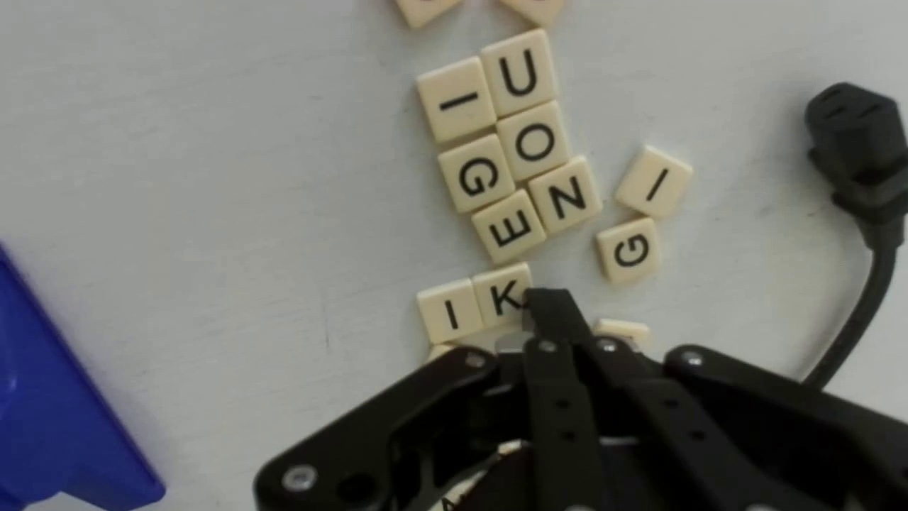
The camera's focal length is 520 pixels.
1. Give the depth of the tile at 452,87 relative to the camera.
Approximately 14.4 centimeters.
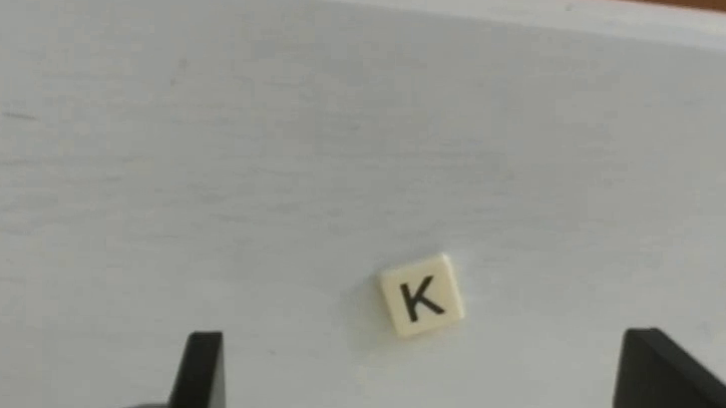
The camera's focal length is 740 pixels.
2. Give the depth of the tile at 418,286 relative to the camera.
Approximately 19.0 centimeters.
